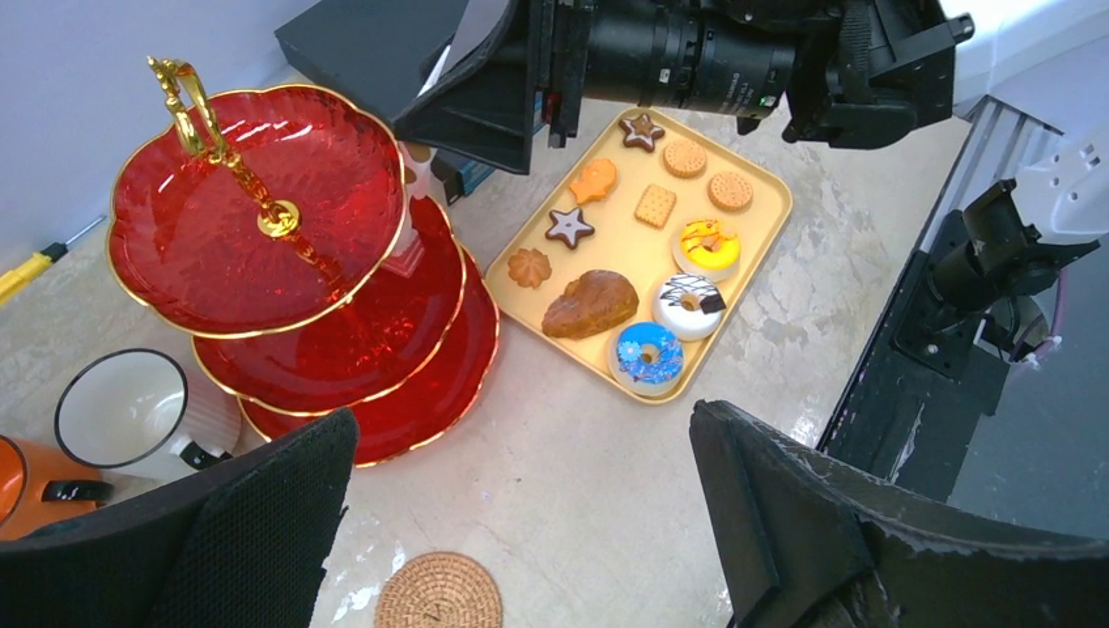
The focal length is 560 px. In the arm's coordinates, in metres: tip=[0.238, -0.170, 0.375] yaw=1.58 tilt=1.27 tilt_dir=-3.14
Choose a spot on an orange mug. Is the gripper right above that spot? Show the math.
Orange mug: at (26, 484)
Where the gripper would land: (534, 531)
Error right in the picture ≈ -0.353 m
Error up in the picture ≈ 0.018 m
Picture right, in the arm's axes = (cos(yaw), sin(yaw)) = (cos(1.58), sin(1.58)) = (-0.009, 1.000)
Picture up, in the arm's axes = (-sin(yaw), cos(yaw)) = (-1.000, -0.009)
Move = error right * picture right + error up * picture up = -0.353 * (-0.009, 1.000) + 0.018 * (-1.000, -0.009) = (-0.015, -0.353) m
Target = tip + move = (0.238, -0.170) + (-0.015, -0.353) = (0.223, -0.523) m
Distance to move = sqrt((-0.015)^2 + (-0.353)^2) = 0.353 m
Lined up (within 0.02 m)? 0.353 >= 0.02, so no
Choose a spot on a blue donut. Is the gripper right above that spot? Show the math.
Blue donut: at (648, 353)
Where the gripper would land: (534, 531)
Error right in the picture ≈ 0.100 m
Error up in the picture ≈ 0.152 m
Picture right, in the arm's axes = (cos(yaw), sin(yaw)) = (cos(1.58), sin(1.58)) = (-0.009, 1.000)
Picture up, in the arm's axes = (-sin(yaw), cos(yaw)) = (-1.000, -0.009)
Move = error right * picture right + error up * picture up = 0.100 * (-0.009, 1.000) + 0.152 * (-1.000, -0.009) = (-0.153, 0.099) m
Target = tip + move = (0.238, -0.170) + (-0.153, 0.099) = (0.085, -0.071) m
Distance to move = sqrt((-0.153)^2 + 0.099^2) = 0.182 m
Lined up (within 0.02 m)? 0.182 >= 0.02, so no
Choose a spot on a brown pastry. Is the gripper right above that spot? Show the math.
Brown pastry: at (593, 304)
Where the gripper would land: (534, 531)
Error right in the picture ≈ 0.050 m
Error up in the picture ≈ 0.201 m
Picture right, in the arm's axes = (cos(yaw), sin(yaw)) = (cos(1.58), sin(1.58)) = (-0.009, 1.000)
Picture up, in the arm's axes = (-sin(yaw), cos(yaw)) = (-1.000, -0.009)
Move = error right * picture right + error up * picture up = 0.050 * (-0.009, 1.000) + 0.201 * (-1.000, -0.009) = (-0.201, 0.048) m
Target = tip + move = (0.238, -0.170) + (-0.201, 0.048) = (0.037, -0.122) m
Distance to move = sqrt((-0.201)^2 + 0.048^2) = 0.207 m
Lined up (within 0.02 m)? 0.207 >= 0.02, so no
